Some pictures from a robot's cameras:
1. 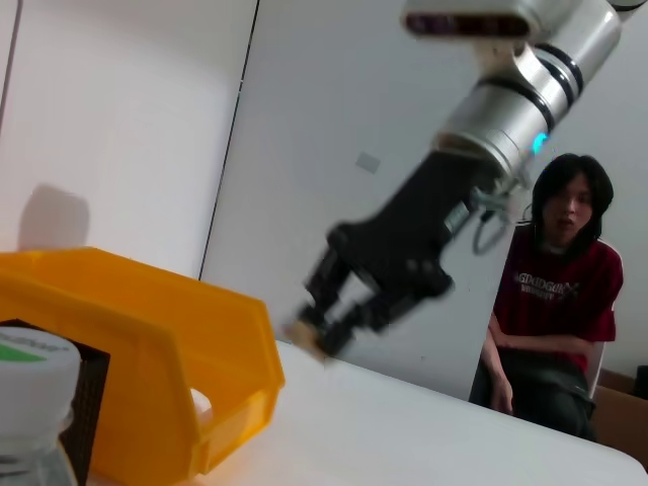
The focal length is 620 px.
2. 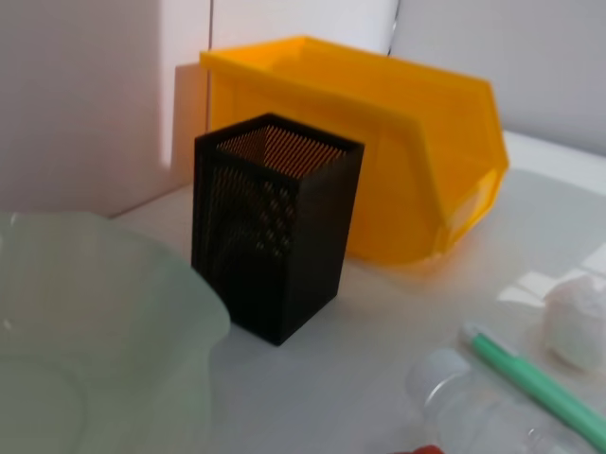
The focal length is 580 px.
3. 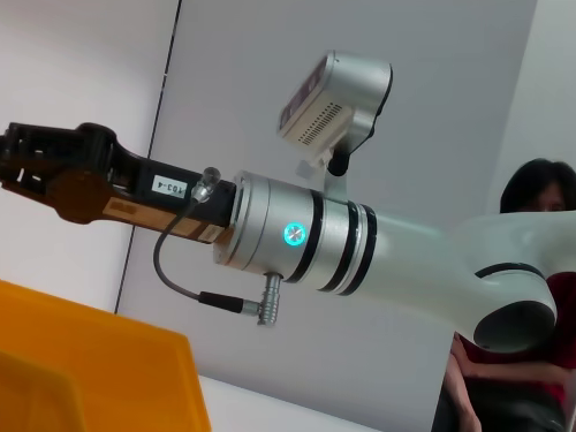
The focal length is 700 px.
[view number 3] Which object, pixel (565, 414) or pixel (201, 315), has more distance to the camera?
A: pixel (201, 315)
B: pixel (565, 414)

B

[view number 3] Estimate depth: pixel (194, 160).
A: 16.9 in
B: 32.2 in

B

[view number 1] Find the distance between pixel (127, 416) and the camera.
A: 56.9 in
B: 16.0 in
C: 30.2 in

B

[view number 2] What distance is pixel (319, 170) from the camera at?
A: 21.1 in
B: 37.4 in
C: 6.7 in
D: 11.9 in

D

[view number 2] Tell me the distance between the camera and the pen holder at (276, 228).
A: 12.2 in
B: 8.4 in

A

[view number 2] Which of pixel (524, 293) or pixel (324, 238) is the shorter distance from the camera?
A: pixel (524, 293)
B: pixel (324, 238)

B

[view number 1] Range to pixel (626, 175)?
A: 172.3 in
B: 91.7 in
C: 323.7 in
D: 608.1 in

B

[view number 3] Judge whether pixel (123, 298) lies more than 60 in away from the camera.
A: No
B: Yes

A

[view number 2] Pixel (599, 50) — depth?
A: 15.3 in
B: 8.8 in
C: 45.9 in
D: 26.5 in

D

